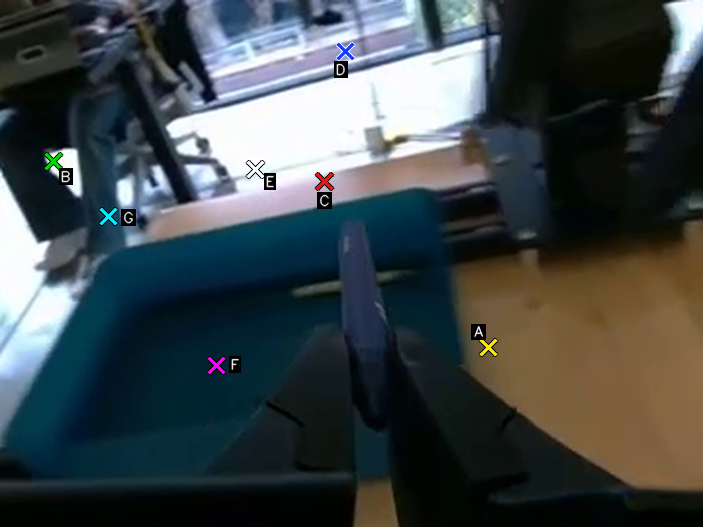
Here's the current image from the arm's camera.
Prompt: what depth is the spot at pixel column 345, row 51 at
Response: 10.4 feet

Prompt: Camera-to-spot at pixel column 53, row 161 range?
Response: 8.1 feet

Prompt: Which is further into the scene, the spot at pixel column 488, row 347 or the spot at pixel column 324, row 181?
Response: the spot at pixel column 324, row 181

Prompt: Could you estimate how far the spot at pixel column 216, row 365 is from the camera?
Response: 1.4 feet

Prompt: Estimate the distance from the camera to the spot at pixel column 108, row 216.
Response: 7.4 feet

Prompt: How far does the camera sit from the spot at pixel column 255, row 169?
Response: 8.7 feet

